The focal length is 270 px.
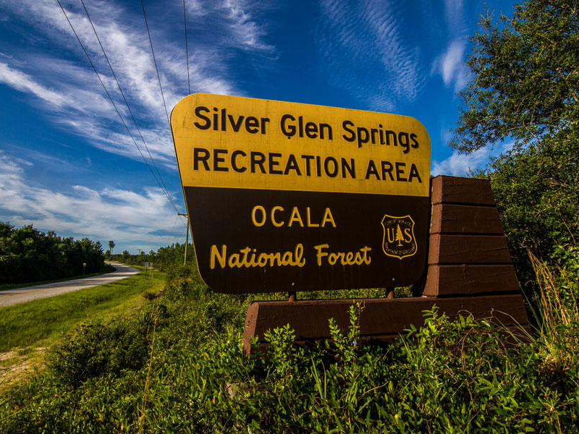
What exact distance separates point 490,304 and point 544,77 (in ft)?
26.9

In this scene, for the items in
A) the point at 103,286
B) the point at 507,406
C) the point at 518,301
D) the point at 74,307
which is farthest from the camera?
the point at 103,286

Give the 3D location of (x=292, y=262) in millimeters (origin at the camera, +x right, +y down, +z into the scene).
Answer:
(17, 473, 2838)

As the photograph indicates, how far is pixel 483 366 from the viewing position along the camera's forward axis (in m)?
2.21

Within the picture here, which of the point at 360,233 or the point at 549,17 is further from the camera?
the point at 549,17

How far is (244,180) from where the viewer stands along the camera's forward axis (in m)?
2.80

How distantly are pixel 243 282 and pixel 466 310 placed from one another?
2.50 m

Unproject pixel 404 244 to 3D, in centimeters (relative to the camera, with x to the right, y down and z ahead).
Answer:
(134, 32, 322)

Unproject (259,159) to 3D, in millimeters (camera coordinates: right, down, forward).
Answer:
(-331, -620, 2872)

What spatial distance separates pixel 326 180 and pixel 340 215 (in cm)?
43

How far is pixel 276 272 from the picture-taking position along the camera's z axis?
2784 millimetres

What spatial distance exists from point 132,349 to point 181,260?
4147 cm

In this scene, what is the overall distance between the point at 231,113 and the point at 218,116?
142 mm

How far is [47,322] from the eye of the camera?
1208 centimetres

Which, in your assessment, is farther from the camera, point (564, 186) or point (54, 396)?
point (564, 186)

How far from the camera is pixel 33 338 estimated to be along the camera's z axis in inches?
398

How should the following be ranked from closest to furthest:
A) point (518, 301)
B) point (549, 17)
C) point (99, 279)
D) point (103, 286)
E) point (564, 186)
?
point (518, 301), point (564, 186), point (549, 17), point (103, 286), point (99, 279)

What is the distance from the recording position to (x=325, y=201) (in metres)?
3.02

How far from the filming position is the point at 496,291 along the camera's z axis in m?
3.35

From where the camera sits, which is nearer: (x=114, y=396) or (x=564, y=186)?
(x=114, y=396)

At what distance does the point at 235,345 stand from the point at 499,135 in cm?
1192

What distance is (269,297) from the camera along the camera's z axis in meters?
6.55

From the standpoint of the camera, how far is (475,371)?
198 cm
